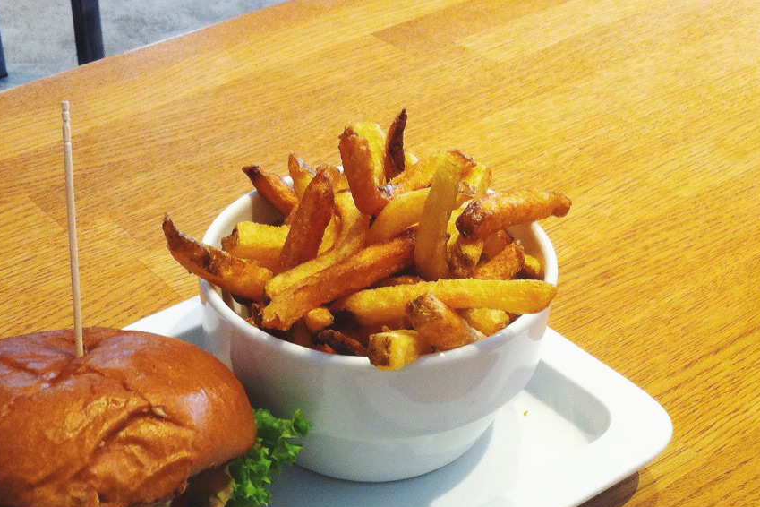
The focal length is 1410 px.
The segment joining the french fries at <380, 250> and the white ceramic bowl at <372, 395> has a length of 4 centimetres.
The longest side of the french fries at <380, 250> is approximately 12 centimetres.
Side to side, the width of the white ceramic bowl at <372, 395> is about 9 centimetres.
